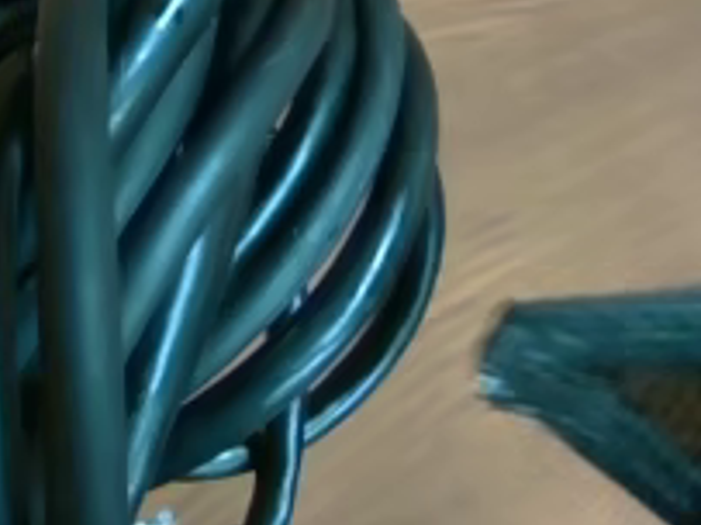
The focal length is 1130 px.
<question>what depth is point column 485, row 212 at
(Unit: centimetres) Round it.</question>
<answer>About 61cm</answer>
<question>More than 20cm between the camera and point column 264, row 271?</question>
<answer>No</answer>
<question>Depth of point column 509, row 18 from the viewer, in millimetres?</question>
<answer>About 650mm</answer>
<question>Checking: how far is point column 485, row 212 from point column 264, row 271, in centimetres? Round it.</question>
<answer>About 53cm</answer>
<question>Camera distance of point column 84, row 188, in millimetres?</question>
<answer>About 68mm</answer>
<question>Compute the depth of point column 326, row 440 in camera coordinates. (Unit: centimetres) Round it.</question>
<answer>About 52cm</answer>
